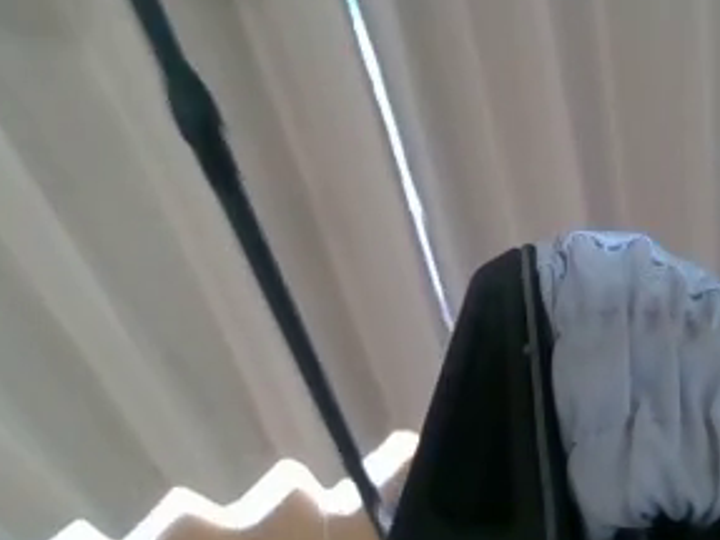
1. How far would I have to move to get from the spot at pixel (412, 91) to the spot at pixel (620, 350) in a straight line (centimetres)? Just the number.
86.2
2. Report the point-to-point distance between the spot at pixel (84, 33) and the spot at pixel (28, 48). (in centimetres) Just the number.
5.7
3. What is the Euclidean distance between the spot at pixel (502, 6) and the spot at pixel (422, 151) (centimetres)? Just the number.
18.9
4. Which is further into the scene, the spot at pixel (28, 48) or the spot at pixel (688, 465)?
spot at pixel (28, 48)
5. How far away does the spot at pixel (620, 350) sit from the point where this was shot (centimetres)? Just the number.
8.5
6. The spot at pixel (84, 33) is how far from the camera (centimetres)? Just the number.
87.2
7. please estimate depth for the spot at pixel (422, 151)
(in centimetres) Just the number.
96.8
